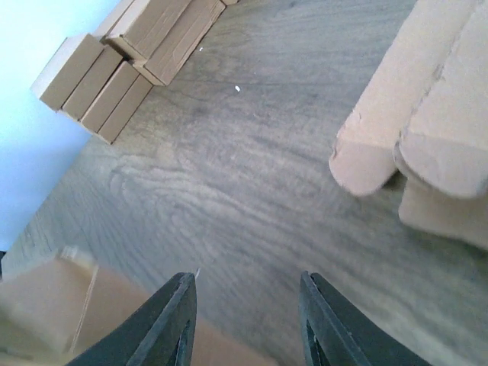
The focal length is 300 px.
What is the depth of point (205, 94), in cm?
42.1
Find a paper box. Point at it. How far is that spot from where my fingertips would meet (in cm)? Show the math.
Where the fingertips would meet: at (247, 290), depth ≈ 9.5 cm
Paper box: at (116, 88), depth ≈ 51.6 cm
Forward = object depth − fingertip depth = 51.6 − 9.5 = 42.1 cm
Right of the fingertips ≈ -22.2 cm
Down from the fingertips ≈ -20.0 cm
Distance = √(forward² + right² + down²) = √(42.1² + (-22.2)² + (-20.0)²) = 51.6 cm
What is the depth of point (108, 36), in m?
0.505
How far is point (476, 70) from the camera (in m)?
0.193
